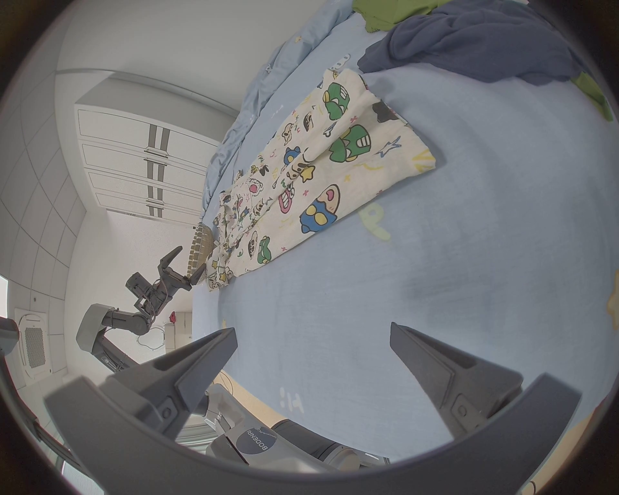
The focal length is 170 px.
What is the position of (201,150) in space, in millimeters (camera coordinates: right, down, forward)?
(-926, -842, 1161)

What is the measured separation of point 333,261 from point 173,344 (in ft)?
11.404

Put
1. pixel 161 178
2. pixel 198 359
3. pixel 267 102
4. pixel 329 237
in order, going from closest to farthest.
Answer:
pixel 198 359
pixel 329 237
pixel 267 102
pixel 161 178

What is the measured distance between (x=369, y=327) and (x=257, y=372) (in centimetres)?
22.9

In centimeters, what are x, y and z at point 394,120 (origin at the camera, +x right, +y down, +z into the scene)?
(8.4, -12.5, 12.7)

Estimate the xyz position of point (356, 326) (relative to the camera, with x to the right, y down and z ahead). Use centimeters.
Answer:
(4.0, 6.7, 13.2)

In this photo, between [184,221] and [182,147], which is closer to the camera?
[182,147]

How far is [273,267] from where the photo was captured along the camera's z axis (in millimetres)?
243

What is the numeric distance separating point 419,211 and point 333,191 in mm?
78

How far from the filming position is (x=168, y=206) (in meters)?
1.666

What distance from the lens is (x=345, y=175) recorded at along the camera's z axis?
148mm

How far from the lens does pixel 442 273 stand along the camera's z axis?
0.091 m

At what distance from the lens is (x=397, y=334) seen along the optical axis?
0.258 feet

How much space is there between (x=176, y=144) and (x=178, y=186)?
0.538 m

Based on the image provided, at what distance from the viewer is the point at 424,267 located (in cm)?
10.0

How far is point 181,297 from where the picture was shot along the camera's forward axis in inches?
93.15

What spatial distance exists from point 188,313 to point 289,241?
3377 mm

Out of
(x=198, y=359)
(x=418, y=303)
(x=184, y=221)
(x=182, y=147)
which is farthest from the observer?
(x=184, y=221)

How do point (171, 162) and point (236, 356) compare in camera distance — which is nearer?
point (236, 356)

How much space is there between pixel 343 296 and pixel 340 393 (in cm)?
9.5

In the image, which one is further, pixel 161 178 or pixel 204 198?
pixel 161 178

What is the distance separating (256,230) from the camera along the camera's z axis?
11.89 inches

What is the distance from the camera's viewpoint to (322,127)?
19.4 cm
